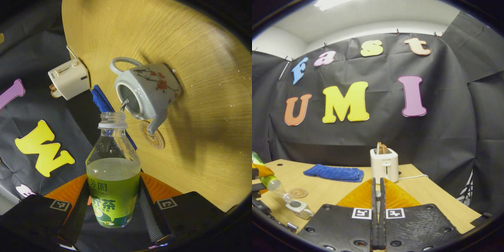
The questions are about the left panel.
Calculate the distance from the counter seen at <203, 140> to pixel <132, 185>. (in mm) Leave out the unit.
127
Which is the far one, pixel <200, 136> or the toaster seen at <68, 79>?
toaster seen at <68, 79>
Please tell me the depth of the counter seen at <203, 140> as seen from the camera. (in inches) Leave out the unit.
5.5
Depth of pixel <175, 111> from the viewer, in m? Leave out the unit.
0.165
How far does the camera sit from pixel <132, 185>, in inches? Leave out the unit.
3.8
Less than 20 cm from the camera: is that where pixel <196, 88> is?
Yes.
